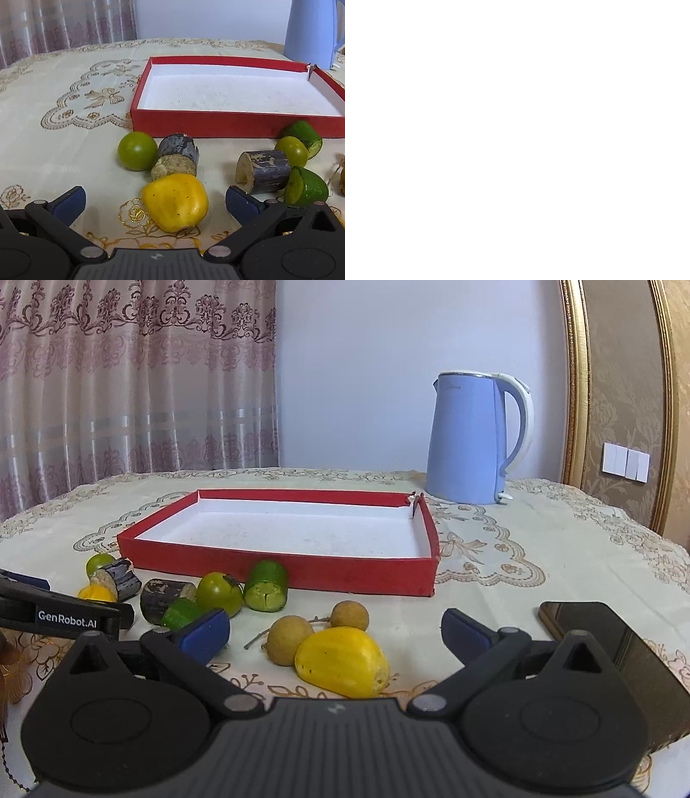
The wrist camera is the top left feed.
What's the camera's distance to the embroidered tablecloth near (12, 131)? 24.7 cm.
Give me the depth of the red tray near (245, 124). 21.3 cm.
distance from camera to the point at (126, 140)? 18.0 cm.
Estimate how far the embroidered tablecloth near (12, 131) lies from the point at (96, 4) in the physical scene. 110.2 cm.
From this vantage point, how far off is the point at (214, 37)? 116.8 cm.
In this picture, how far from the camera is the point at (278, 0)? 89.8 cm.
